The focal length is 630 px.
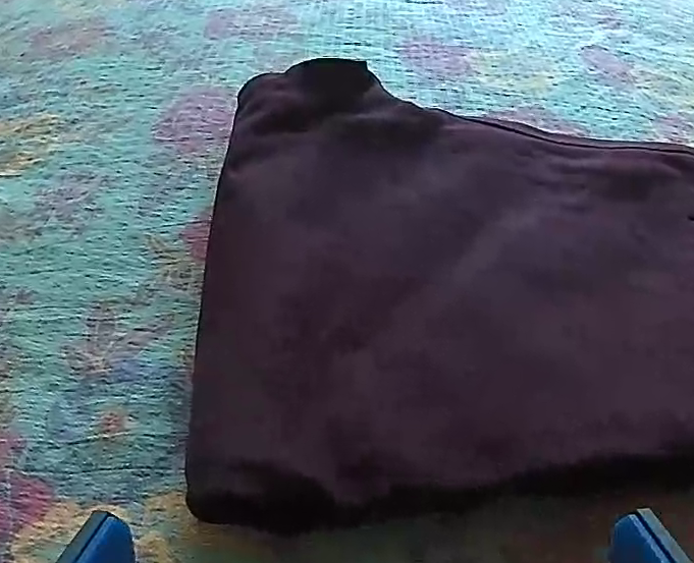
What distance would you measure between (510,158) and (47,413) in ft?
0.632

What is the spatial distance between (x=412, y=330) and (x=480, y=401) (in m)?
0.029

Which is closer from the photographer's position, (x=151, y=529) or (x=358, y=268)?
(x=151, y=529)

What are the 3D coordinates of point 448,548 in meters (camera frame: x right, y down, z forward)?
(0.029, 0.076, 0.165)

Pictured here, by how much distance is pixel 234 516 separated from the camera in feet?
0.499

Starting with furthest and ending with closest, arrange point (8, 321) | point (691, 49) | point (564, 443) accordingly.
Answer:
point (691, 49)
point (8, 321)
point (564, 443)

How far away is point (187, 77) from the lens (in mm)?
353

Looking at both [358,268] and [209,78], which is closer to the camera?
[358,268]

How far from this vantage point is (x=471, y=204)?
0.214 meters

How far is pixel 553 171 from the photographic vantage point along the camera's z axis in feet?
0.759

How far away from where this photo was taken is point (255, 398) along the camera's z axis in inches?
6.23

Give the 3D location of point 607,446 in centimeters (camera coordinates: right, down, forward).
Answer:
(6.8, 4.2, 15.0)

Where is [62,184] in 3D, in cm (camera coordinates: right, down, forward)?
(-13.6, -4.9, 27.6)

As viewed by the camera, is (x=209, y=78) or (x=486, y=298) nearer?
(x=486, y=298)

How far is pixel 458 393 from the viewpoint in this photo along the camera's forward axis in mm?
159

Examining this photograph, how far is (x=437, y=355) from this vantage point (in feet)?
0.549

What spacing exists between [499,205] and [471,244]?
2.6 cm

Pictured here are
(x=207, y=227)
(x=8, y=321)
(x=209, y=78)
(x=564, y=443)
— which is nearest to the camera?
(x=564, y=443)

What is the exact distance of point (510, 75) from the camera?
1.270ft

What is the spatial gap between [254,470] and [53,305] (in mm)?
124

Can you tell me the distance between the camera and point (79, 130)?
12.25 inches

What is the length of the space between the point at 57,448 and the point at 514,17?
469 millimetres

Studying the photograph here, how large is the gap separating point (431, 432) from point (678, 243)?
5.02 inches
